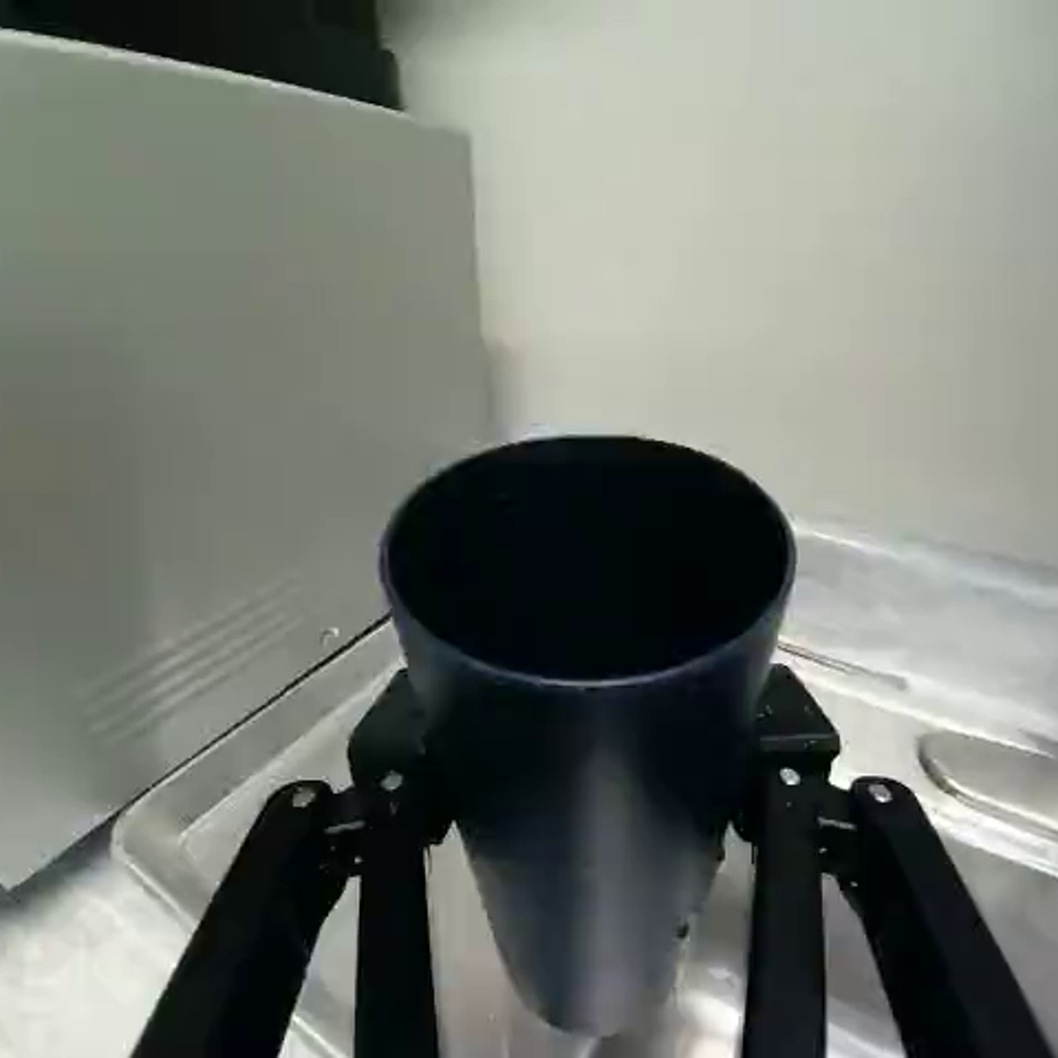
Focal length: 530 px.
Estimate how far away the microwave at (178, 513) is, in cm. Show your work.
Actual size ≈ 30.1 cm
Endpoints: (178, 62), (178, 761)
Size in pixels = 761 - 62 = 699 px
Depth = focal length · actual size / size in pixels = 530 · 30.1 / 699 = 22.8 cm
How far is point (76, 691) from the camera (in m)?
0.21
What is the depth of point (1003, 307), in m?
0.30
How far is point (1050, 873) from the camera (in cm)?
26.6
